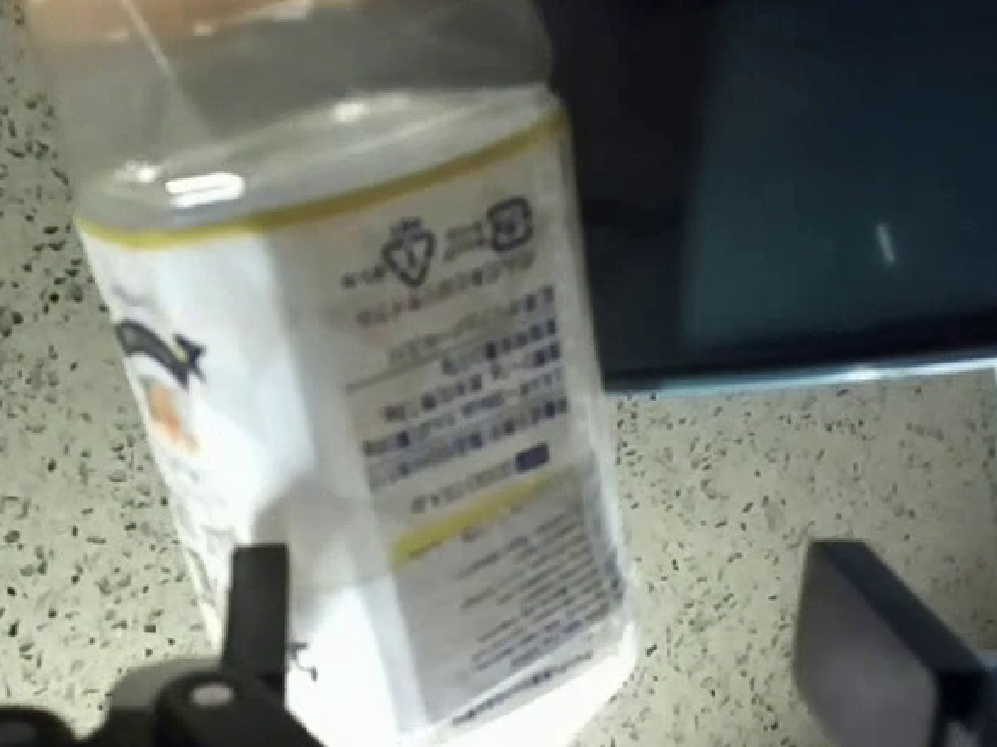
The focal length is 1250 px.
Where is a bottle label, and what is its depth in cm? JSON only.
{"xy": [354, 328], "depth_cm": 13.9}
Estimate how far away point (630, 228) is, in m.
0.175
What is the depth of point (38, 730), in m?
0.112
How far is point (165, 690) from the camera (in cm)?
12.2
